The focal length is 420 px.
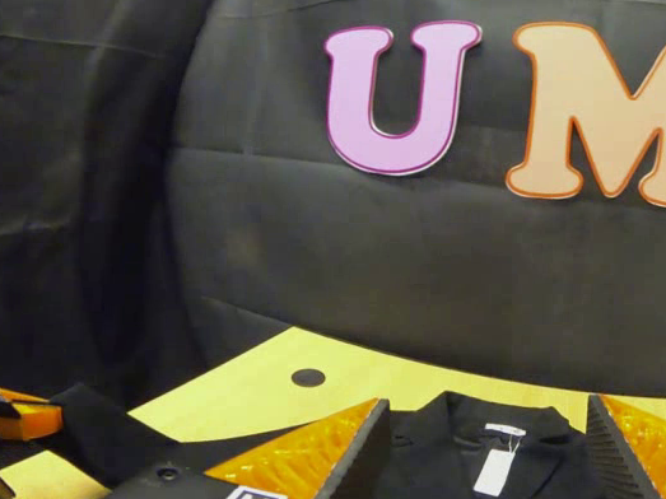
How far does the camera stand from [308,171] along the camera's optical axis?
2.552ft

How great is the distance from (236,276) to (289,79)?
19.12 inches

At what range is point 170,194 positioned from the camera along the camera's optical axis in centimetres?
102.1

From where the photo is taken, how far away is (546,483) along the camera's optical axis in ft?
1.189

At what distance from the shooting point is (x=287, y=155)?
797mm

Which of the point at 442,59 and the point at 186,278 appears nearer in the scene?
the point at 442,59

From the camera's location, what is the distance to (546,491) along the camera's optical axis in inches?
13.71

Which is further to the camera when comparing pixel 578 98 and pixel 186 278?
pixel 186 278

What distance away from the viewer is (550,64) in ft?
1.637

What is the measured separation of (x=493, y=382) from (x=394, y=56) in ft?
2.091

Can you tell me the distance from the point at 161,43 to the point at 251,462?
1.051 metres

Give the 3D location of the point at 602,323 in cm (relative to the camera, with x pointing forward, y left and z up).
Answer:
(54.0, -40.8, -13.5)

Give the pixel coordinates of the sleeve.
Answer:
(98, 434)

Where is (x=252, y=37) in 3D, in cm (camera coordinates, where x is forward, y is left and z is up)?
(79.7, 21.4, 50.2)

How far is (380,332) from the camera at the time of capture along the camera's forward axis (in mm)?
778

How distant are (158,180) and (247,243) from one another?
1.052 feet

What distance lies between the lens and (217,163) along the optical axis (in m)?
0.906

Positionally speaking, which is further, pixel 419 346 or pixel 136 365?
pixel 136 365
